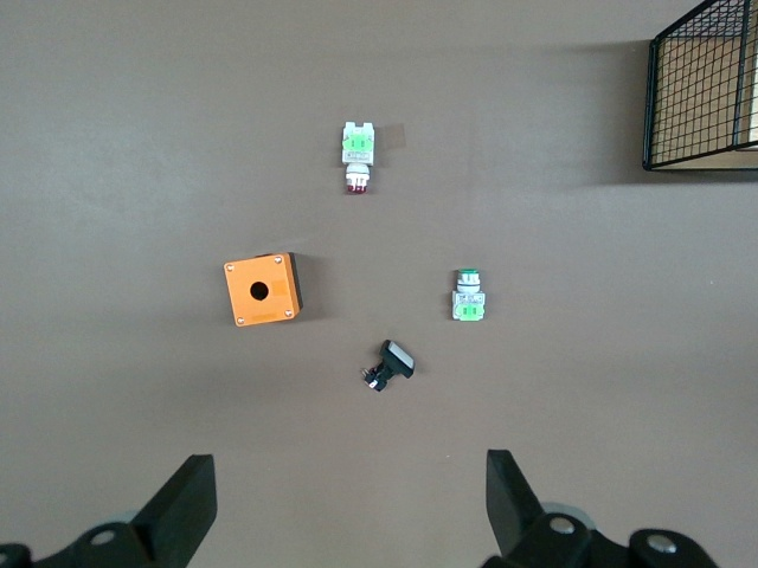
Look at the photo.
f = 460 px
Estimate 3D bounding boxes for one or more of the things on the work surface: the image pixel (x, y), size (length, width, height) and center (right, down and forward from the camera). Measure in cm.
- small black device: [394, 360], [6.6, 4.8, 3.0], [1.1, 11.0, 59.6] cm

